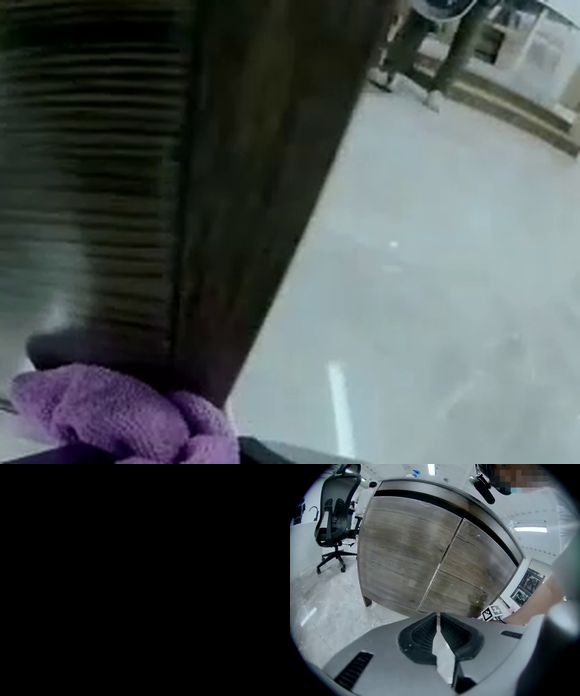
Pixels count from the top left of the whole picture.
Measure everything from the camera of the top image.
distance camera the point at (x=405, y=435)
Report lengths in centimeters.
36.7 centimeters
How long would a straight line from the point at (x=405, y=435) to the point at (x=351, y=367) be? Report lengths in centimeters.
10.7 centimeters
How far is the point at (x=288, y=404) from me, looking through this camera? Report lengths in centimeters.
35.1 centimeters
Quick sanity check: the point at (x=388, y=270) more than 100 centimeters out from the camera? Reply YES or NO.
NO
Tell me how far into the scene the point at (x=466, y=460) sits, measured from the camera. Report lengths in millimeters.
363 millimeters
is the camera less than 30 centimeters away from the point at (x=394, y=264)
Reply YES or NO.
NO
